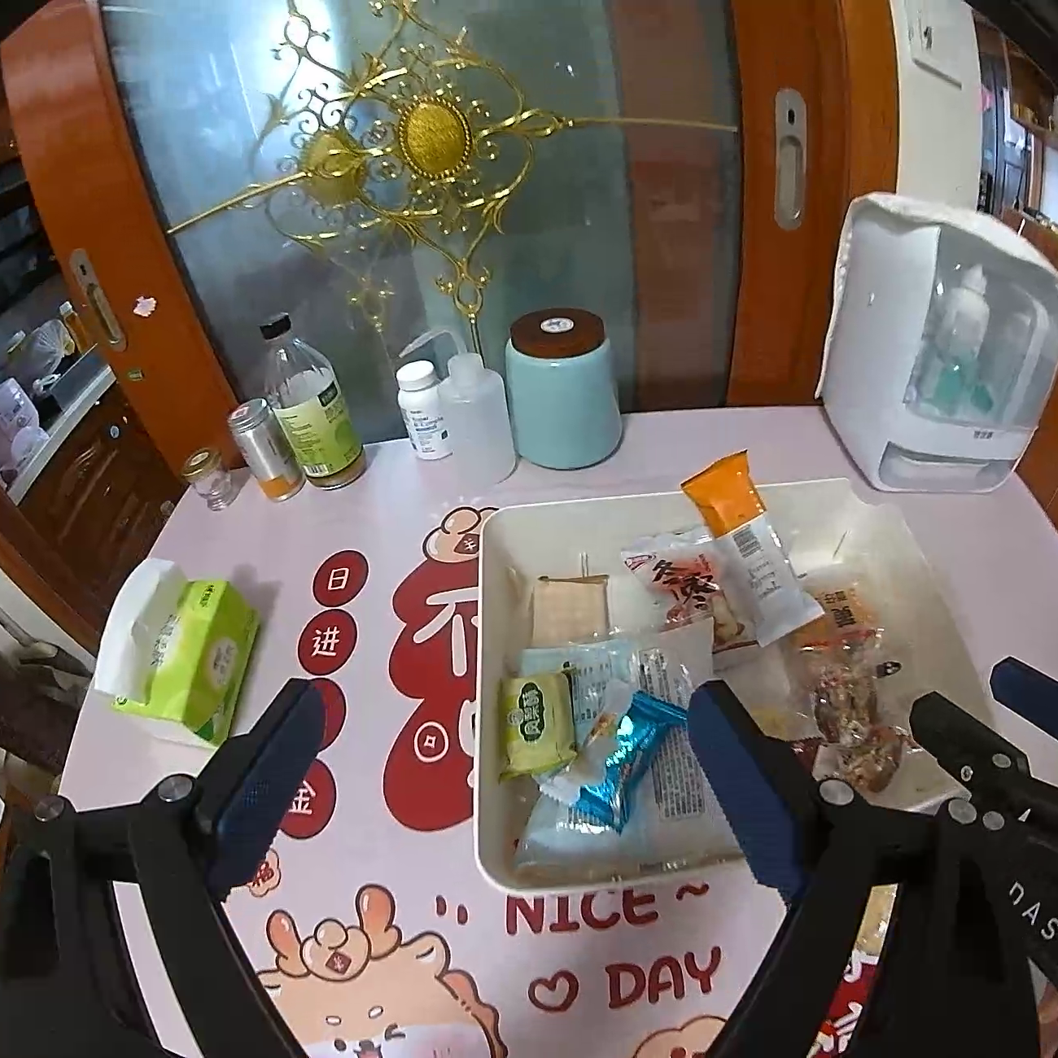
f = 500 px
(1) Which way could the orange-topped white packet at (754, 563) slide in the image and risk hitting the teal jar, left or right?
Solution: left
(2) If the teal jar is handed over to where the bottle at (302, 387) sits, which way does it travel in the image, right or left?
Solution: left
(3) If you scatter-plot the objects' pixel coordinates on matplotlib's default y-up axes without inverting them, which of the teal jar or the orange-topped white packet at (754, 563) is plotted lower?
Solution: the teal jar
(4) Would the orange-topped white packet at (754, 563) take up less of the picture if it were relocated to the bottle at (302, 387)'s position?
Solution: yes
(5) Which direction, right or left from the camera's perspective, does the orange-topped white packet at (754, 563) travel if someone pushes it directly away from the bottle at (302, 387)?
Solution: right
